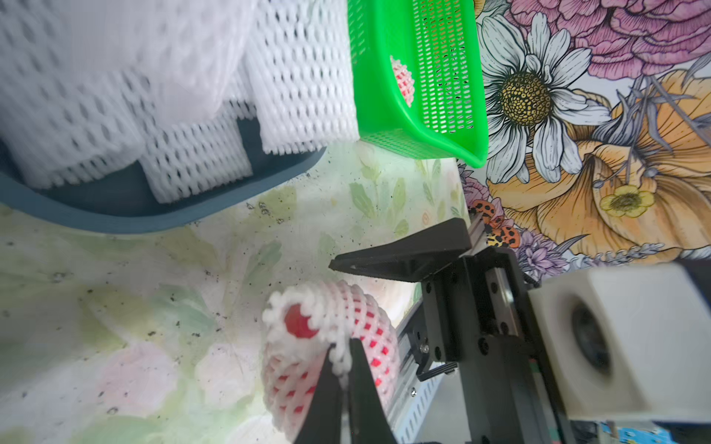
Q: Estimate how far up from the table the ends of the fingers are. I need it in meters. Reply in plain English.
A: The tool tip's height over the table is 0.116 m.
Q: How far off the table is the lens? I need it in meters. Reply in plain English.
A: The camera is 0.188 m above the table.
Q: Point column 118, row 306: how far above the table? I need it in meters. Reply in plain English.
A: Measured up from the table, point column 118, row 306 is at 0.000 m.
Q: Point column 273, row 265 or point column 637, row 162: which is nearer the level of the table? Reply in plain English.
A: Of point column 273, row 265 and point column 637, row 162, point column 273, row 265 is lower.
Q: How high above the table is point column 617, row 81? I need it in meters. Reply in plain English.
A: Relative to the table, the height of point column 617, row 81 is 0.252 m.
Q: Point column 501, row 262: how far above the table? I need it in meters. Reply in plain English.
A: Point column 501, row 262 is 0.148 m above the table.
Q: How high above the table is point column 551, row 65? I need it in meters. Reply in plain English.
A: Relative to the table, the height of point column 551, row 65 is 0.173 m.
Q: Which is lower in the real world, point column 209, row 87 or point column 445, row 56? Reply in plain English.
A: Of point column 209, row 87 and point column 445, row 56, point column 445, row 56 is lower.
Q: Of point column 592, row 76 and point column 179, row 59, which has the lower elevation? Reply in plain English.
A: Of point column 592, row 76 and point column 179, row 59, point column 179, row 59 is lower.
